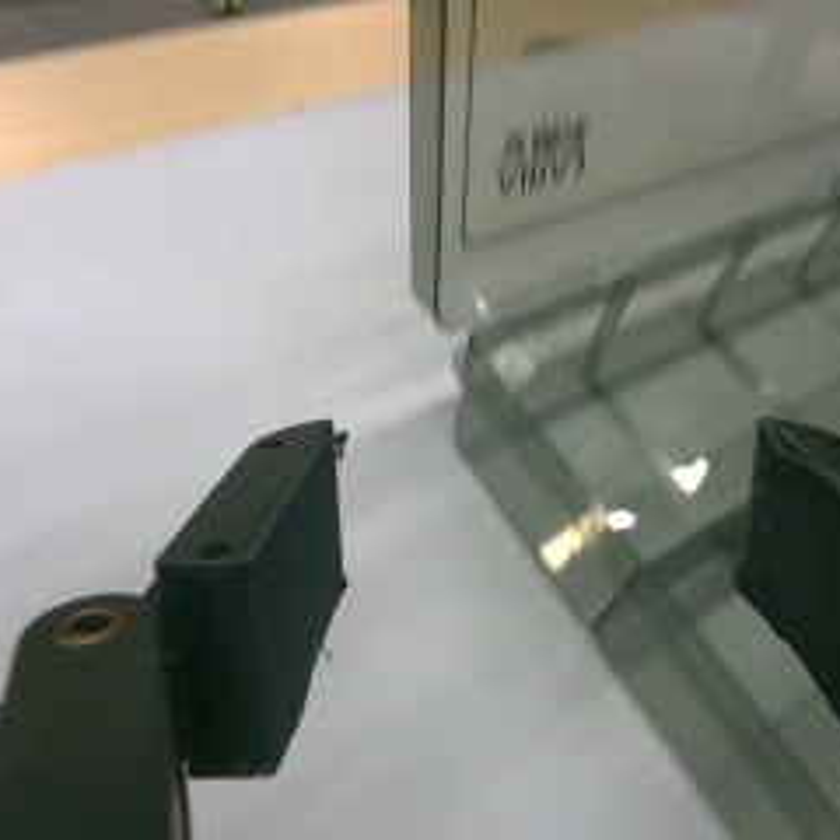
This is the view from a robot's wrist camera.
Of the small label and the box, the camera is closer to the small label.
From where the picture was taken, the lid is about 18 centimeters away.
